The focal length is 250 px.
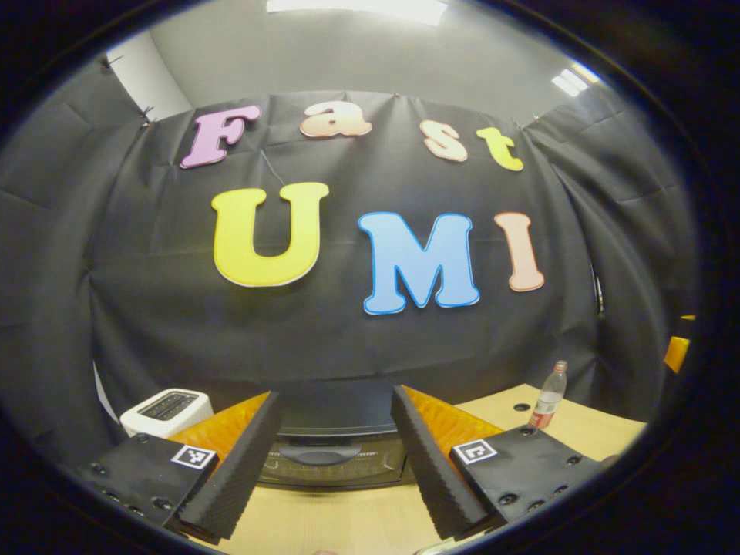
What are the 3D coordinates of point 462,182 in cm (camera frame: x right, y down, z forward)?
(34.7, -38.7, 79.4)

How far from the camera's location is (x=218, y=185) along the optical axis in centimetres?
62.9

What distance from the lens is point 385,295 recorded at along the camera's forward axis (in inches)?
26.33

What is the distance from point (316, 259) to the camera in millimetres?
645

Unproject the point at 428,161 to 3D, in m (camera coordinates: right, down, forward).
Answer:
(0.225, -0.466, 0.779)

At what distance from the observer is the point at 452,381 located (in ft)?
2.195

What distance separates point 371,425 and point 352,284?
0.420 metres

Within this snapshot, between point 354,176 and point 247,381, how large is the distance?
762 mm

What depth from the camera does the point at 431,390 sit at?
2.143ft

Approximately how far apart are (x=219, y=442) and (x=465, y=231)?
820 mm

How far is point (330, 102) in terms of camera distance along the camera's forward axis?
29.73 inches

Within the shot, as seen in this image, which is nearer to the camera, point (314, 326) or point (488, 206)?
point (314, 326)

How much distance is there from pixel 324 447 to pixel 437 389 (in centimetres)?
48.3

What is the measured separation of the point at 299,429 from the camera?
0.281 metres

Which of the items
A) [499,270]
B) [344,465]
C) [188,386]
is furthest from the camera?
[499,270]

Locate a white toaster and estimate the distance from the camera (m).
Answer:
(167, 411), 0.277 m

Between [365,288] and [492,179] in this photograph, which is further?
[492,179]

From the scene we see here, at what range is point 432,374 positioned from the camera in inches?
26.01
